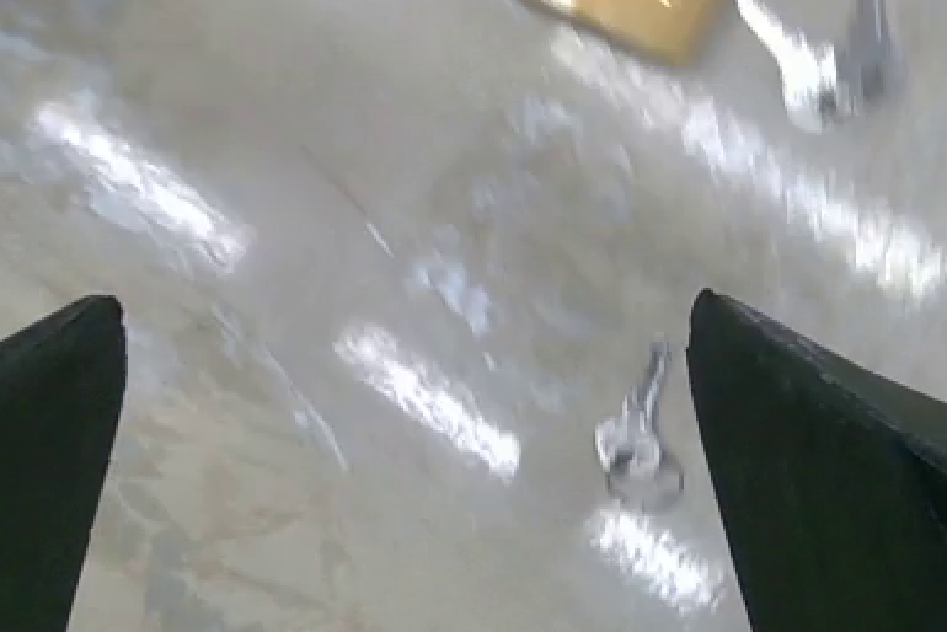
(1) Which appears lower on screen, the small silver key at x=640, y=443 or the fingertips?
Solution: The small silver key at x=640, y=443 is lower in the picture.
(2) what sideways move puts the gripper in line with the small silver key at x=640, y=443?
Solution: About 7.1 cm right, I think.
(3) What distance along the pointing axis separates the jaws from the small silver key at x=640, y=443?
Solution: Looks like 5.0 cm.
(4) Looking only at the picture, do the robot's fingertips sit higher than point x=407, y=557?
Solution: Yes.
